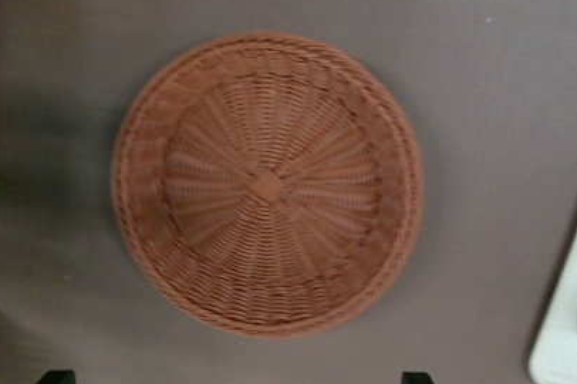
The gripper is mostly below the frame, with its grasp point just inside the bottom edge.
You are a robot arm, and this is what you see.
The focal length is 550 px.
Distance from the jaw tips to the reddish-brown wicker basket near 267,185 along the approach axis in centimetres?
Answer: 40.2 cm.
